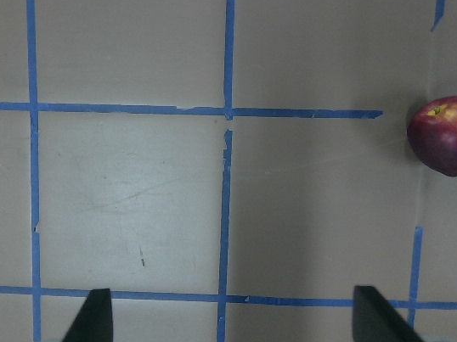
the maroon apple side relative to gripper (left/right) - Right.
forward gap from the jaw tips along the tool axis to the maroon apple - 26 cm.
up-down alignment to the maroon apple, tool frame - 5 cm up.
